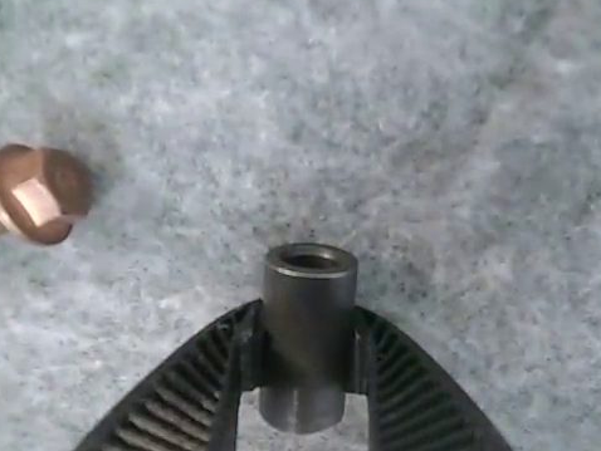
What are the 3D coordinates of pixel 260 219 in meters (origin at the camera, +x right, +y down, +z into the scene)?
(-0.008, -0.001, 0.121)

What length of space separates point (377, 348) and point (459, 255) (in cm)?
2.8

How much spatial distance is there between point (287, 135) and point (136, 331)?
0.184 feet

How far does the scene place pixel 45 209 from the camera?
0.11 meters

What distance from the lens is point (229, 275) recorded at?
12.5 centimetres

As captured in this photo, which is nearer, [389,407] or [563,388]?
[389,407]

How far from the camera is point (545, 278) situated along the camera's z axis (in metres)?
0.12

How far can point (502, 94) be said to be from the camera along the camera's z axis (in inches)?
4.34

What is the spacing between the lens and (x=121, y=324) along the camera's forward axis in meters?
0.13

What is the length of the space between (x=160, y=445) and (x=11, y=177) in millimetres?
55

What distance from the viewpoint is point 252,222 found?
0.12 meters

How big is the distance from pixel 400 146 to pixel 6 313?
0.09 meters

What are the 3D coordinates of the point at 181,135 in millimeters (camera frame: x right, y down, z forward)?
(-24, -18, 118)

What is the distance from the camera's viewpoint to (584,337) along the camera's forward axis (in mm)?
124

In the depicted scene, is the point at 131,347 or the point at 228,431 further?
the point at 131,347

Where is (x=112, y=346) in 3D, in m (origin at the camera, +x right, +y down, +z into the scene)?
(-0.042, 0.027, 0.132)

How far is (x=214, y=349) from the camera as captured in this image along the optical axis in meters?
0.11

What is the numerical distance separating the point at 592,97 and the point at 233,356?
86 millimetres

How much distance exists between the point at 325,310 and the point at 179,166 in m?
0.04

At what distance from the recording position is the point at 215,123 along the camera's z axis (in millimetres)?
117
